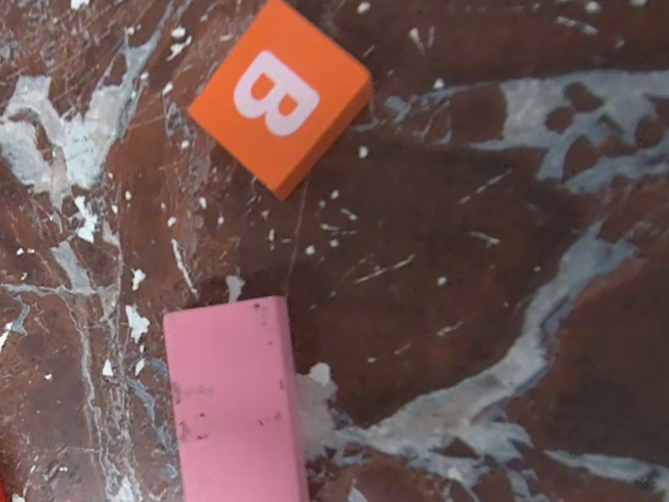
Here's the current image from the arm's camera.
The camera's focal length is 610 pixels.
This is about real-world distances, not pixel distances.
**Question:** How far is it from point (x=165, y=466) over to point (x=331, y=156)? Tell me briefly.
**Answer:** Close to 3.4 inches.

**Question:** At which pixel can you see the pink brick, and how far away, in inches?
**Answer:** (x=242, y=433), 5.6 inches

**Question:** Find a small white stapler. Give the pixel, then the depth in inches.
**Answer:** I'd need a view that shows the small white stapler, and this one doesn't.

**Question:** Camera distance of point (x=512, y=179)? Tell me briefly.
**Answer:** Looks like 6.3 inches.

